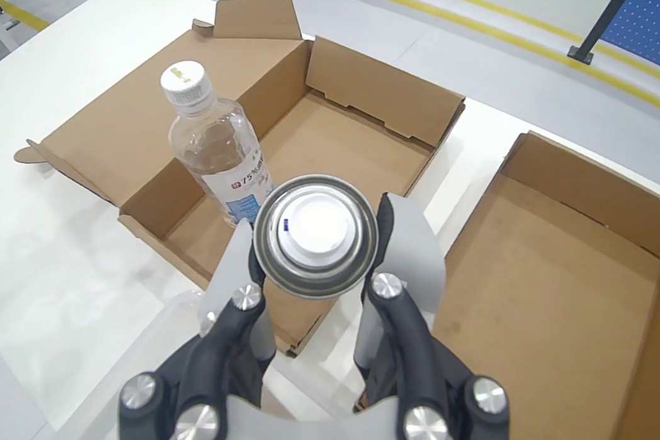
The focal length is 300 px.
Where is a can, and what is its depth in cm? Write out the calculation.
Position in the image: (315, 235)
Edges: (253, 237), (377, 237)
Apparent size = 377 − 253 = 124 px
True size ≈ 3.8 cm
Depth = focal length × true size ÷ apparent size = 300 × 3.8 ÷ 124 = 9.2 cm
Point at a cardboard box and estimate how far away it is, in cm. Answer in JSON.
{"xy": [582, 293], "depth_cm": 29.4}
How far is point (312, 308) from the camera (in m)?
0.302
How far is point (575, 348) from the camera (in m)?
0.273
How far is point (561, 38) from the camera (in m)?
1.709
